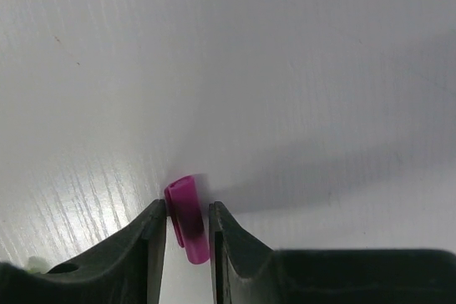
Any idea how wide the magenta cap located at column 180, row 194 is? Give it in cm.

1.4 centimetres

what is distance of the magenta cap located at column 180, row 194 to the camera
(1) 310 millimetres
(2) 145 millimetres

2

